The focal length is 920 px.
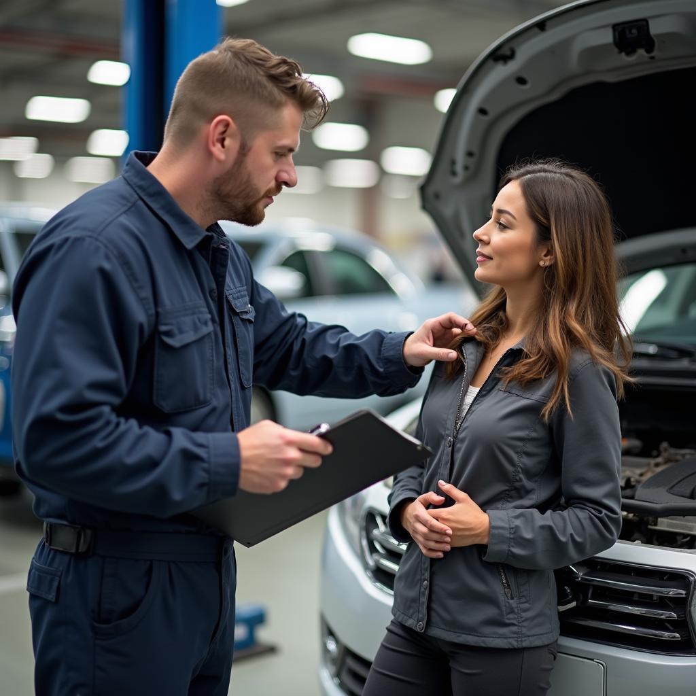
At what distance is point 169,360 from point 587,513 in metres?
0.84

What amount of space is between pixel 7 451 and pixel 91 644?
3.50 metres

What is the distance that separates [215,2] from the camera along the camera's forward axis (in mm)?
3260

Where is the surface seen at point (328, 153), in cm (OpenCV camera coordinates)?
(-45, -452, 2131)

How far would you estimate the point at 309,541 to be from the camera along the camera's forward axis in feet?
16.4

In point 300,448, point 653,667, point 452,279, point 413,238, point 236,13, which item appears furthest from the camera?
point 413,238

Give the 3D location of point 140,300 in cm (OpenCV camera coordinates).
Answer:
(-36, -8, 160)

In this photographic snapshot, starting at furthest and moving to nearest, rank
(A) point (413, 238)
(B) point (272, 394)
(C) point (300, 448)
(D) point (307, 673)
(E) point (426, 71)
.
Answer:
(A) point (413, 238), (E) point (426, 71), (B) point (272, 394), (D) point (307, 673), (C) point (300, 448)

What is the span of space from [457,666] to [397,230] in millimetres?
26688

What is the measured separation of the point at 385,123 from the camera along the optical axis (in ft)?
62.1

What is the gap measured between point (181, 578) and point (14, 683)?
1.97 meters

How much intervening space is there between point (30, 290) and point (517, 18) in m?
10.8

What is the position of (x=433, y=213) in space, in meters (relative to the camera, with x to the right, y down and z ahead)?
(0.28, -0.44, 2.96)

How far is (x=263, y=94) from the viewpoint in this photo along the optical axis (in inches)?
66.4

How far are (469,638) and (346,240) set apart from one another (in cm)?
537

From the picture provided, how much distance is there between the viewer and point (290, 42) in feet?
43.7

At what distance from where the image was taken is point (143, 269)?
162cm

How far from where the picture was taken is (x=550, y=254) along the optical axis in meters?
1.93

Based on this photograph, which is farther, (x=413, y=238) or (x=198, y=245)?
(x=413, y=238)

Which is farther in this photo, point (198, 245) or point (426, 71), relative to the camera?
point (426, 71)

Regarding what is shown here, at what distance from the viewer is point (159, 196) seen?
5.62 feet

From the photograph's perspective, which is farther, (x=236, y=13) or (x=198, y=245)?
(x=236, y=13)

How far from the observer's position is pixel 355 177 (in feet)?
80.6
